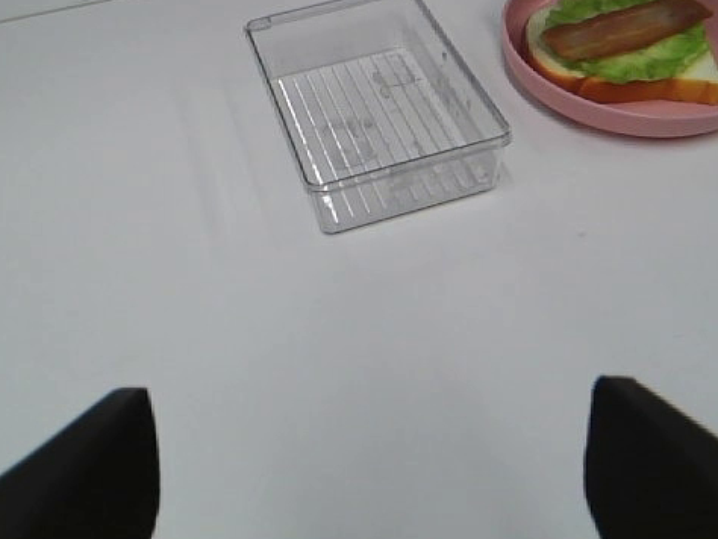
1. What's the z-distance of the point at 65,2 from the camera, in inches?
~26.4 inches
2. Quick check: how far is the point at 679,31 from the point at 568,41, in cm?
~8.1 centimeters
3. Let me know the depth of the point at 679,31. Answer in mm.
~537 millimeters
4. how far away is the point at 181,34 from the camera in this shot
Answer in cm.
~63.0 centimeters
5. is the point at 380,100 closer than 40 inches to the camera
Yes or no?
Yes
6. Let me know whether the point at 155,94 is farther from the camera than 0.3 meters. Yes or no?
Yes
